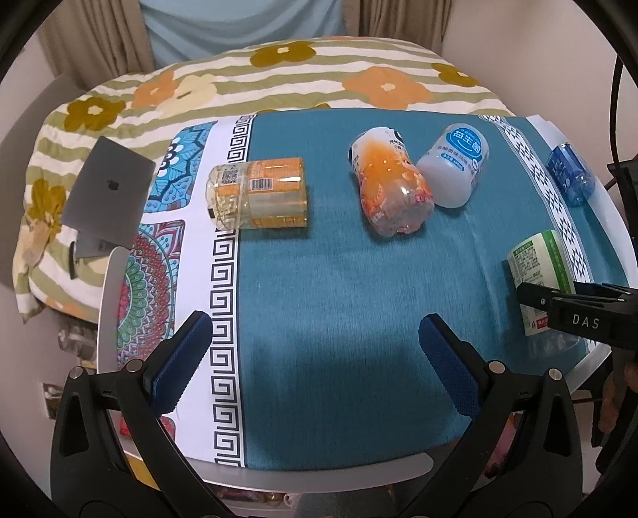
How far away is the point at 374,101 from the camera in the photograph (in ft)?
1.993

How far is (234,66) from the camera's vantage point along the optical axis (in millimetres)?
718

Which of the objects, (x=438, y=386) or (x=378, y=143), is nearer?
(x=438, y=386)

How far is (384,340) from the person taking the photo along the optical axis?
0.175 meters

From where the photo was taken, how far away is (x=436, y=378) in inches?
6.19

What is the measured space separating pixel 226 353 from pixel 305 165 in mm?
199

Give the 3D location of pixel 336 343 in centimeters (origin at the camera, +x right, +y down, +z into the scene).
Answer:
(1.5, 7.5, 17.7)

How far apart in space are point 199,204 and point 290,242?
0.367ft

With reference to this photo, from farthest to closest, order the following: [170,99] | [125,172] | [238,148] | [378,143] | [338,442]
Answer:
[170,99], [125,172], [238,148], [378,143], [338,442]

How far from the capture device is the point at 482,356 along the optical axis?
0.524ft

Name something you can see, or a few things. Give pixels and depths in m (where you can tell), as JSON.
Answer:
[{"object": "black cable", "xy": [613, 101]}, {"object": "grey laptop", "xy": [106, 191]}, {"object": "flowered bedspread", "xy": [279, 76], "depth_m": 0.674}]

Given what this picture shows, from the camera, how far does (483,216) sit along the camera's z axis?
0.219m

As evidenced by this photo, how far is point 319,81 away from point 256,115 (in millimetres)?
489

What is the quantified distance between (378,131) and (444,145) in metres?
0.062

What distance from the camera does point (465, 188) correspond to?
0.182m

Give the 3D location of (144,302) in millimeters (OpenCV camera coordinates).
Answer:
(-166, 56, 188)

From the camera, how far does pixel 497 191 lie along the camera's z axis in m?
0.235

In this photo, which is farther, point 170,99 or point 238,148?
point 170,99
